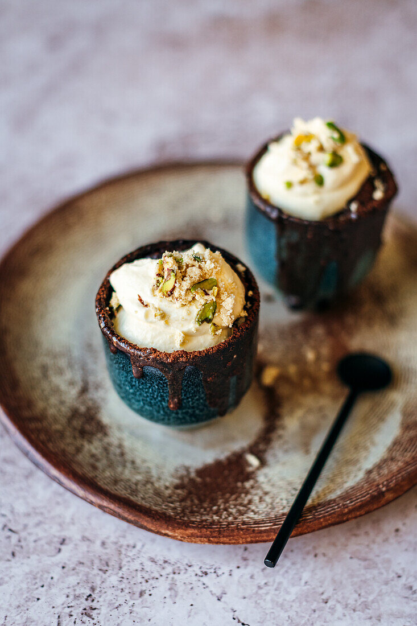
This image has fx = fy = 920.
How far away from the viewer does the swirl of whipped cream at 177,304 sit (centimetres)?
The camera sees the swirl of whipped cream at 177,304 at a depth of 36.3cm.
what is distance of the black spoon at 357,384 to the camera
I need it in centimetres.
The picture puts the black spoon at 357,384 at a depth of 42.8cm.
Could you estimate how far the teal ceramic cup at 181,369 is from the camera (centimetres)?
The teal ceramic cup at 181,369 has a depth from the camera of 36.2cm.
